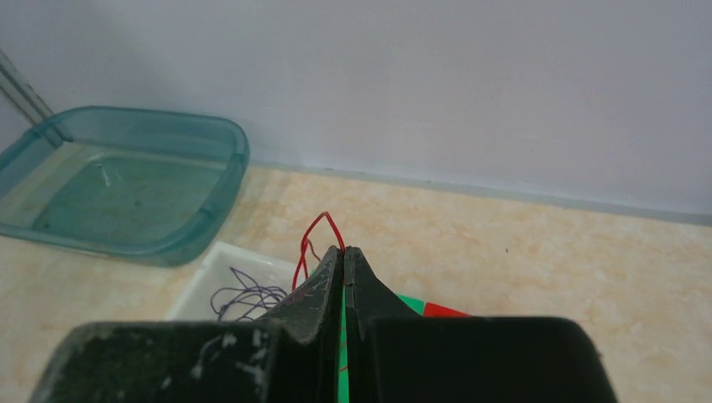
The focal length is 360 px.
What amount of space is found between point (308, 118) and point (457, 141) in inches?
8.63

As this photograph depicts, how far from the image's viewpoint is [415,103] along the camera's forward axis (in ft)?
1.575

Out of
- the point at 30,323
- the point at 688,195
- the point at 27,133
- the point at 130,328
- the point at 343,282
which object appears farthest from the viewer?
the point at 27,133

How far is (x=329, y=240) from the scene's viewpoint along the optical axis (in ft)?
1.645

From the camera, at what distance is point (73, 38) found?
0.530m

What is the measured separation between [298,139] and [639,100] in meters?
0.450

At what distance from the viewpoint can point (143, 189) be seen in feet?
1.910

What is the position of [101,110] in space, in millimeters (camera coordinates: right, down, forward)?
(-424, -156, 597)

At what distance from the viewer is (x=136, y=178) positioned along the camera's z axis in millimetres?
600

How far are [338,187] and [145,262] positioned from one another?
0.936ft

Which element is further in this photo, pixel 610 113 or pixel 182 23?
pixel 182 23

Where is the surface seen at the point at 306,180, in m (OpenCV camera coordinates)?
(-0.080, -0.038, 0.577)

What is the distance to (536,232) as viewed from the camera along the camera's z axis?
0.493 m

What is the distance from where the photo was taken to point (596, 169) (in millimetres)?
492

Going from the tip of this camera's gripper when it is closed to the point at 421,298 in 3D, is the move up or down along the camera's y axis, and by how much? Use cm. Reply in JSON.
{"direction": "down", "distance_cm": 9.4}

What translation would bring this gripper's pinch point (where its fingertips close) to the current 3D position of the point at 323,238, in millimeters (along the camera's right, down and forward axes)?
(-41, 28, 356)

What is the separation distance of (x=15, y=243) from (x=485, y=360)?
71.1 cm

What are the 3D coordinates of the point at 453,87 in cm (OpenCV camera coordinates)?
(12.1, -14.5, 45.1)

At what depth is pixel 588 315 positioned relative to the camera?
16.36 inches

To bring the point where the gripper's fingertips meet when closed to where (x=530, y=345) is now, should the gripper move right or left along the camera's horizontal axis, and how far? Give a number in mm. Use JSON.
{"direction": "right", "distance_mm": 19}

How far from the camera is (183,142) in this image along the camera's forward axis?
0.606 meters

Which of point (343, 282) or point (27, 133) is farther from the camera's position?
point (27, 133)

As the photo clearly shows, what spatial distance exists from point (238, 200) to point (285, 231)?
0.102m

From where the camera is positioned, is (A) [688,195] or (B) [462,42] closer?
(B) [462,42]

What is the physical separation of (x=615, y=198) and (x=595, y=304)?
0.594 ft

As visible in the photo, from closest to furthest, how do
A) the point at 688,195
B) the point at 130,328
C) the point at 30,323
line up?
the point at 130,328
the point at 30,323
the point at 688,195

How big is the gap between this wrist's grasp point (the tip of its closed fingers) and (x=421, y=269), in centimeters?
33.5
